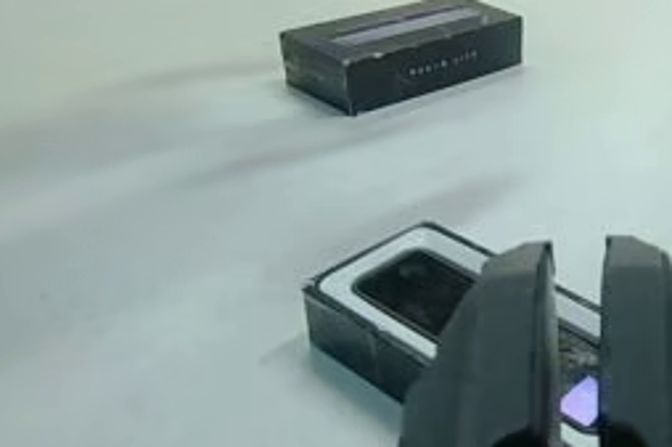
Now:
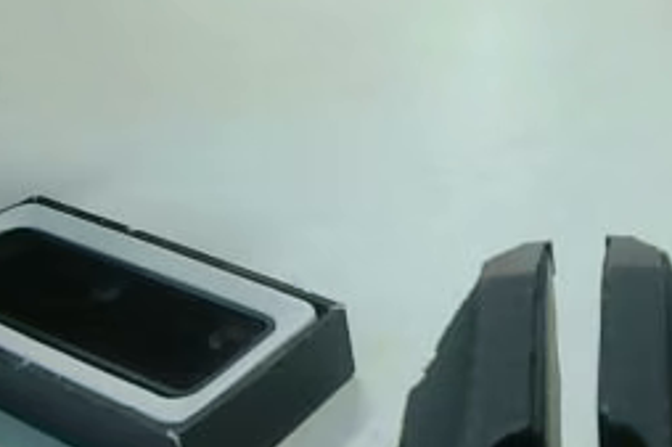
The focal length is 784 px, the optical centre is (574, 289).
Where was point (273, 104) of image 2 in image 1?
[573, 136]
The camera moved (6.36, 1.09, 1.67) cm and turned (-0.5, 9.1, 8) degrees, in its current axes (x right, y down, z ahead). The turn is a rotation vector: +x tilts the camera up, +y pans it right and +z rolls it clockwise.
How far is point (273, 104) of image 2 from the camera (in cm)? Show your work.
Match in image 1: (573, 136)
Lens distortion: small
Corrected for the turn = (573, 136) rotated by (0.5, -9.1, -8) degrees = (425, 137)
Parallax in x = 425 − 273 = 152 px
Pixels from centre = 425 − 574 = -149 px
Depth = (focal length × move right − pixels from centre × move ahead) / parallax = (784 × 6.36 − (-149) × 1.67) / 152 = (4986.24 − (-248.83)) / 152 = 5235.07 / 152 = 34.4 cm
